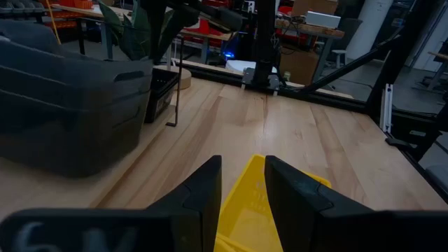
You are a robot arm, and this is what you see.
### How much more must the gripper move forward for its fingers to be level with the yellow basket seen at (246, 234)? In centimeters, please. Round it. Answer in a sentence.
The yellow basket seen at (246, 234) lies ahead of the gripper tips, along the gripper axis, by 13 centimeters.

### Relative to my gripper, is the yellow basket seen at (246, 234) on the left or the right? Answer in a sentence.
The yellow basket seen at (246, 234) is positioned to the gripper's right.

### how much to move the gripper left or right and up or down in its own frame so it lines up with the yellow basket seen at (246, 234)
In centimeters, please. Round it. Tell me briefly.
It's 2 centimeters to the right and 17 centimeters down.

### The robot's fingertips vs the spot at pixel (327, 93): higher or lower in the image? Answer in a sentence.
The robot's fingertips are lower in the image.

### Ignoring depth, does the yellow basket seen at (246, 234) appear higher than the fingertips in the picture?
No.

